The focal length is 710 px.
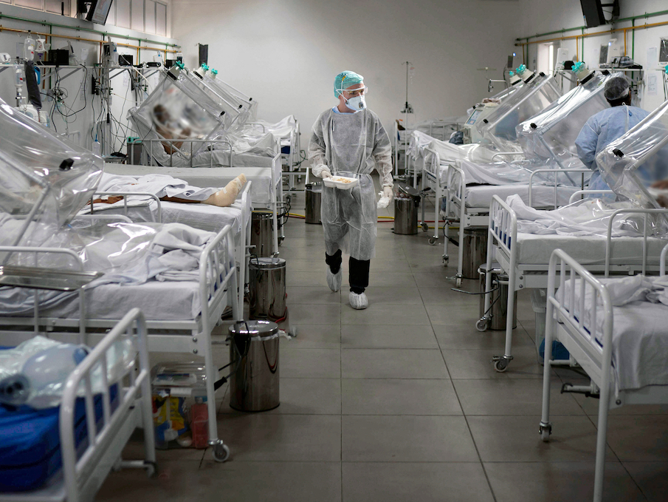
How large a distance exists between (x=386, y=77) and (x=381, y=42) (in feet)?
2.27

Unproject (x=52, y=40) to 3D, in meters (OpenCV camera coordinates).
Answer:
(-3.18, -2.38, 8.06)

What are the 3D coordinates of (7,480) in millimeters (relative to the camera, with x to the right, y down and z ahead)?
(-910, 639, 1989)

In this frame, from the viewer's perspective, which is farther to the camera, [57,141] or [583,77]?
[583,77]

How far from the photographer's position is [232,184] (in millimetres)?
5222

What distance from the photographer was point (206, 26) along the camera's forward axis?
1416 centimetres

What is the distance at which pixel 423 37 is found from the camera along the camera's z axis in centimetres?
1438

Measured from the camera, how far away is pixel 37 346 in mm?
2480

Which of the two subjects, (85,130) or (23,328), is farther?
(85,130)

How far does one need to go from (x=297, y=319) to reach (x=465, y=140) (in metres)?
5.33

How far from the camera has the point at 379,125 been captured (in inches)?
222

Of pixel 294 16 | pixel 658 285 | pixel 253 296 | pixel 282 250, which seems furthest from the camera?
pixel 294 16

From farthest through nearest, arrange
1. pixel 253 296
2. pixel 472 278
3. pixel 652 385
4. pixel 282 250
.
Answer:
pixel 282 250 > pixel 472 278 > pixel 253 296 > pixel 652 385

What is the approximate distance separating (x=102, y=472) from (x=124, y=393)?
1.23 ft

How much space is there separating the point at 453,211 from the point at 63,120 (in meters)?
4.64

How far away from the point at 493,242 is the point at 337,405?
178cm

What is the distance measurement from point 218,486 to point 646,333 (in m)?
1.85

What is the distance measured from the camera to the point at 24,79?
6.98 m

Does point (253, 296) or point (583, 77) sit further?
point (583, 77)

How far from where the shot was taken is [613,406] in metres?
2.64

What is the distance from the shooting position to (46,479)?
2047mm

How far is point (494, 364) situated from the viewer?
446 cm

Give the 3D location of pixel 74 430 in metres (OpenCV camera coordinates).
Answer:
(-0.77, 0.53, 2.11)
